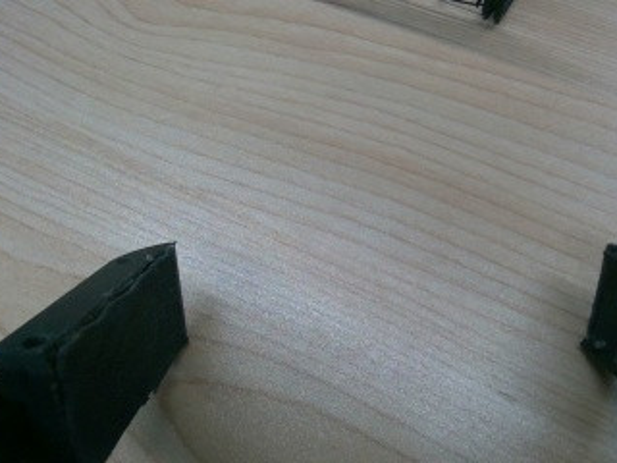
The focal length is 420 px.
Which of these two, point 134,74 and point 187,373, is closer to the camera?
point 187,373

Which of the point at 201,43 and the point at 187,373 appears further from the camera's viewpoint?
the point at 201,43

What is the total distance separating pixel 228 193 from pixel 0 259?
0.069 m

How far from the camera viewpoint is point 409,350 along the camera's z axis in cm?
10.9

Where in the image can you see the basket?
[492, 6]

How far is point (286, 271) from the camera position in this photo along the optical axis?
0.401 feet

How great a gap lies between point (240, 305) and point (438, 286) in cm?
5.6

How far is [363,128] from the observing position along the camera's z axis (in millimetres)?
142

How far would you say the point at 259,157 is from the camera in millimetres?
141

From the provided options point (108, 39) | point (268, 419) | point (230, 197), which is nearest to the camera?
point (268, 419)

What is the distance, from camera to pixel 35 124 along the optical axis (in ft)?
0.512

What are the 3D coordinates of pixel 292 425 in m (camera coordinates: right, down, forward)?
(-0.004, 0.048, 0.105)

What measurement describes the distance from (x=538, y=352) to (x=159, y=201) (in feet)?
0.392

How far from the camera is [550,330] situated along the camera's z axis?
107 mm

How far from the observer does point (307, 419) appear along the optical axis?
105mm

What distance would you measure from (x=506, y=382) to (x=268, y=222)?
80mm

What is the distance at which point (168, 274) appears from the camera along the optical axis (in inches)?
3.38

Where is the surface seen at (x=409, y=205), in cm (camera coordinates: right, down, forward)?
(3.2, -0.8, 12.7)
